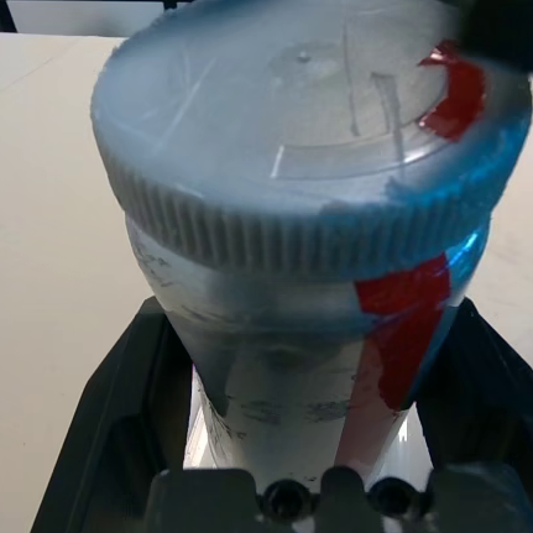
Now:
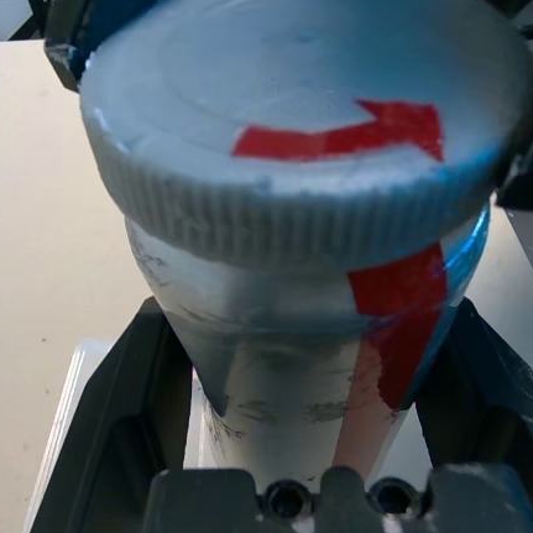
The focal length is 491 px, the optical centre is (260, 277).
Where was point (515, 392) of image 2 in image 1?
on the gripper
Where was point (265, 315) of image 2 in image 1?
on the gripper
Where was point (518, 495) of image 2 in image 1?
on the gripper
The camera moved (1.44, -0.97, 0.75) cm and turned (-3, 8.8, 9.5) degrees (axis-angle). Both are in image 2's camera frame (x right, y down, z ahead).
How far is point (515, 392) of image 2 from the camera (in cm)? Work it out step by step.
Match in image 1: it moves with the camera, so can't triangulate
Depth by eye ~ 7.8 cm
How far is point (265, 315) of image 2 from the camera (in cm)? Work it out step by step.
Match in image 1: it moves with the camera, so can't triangulate
Depth by eye ~ 6.5 cm
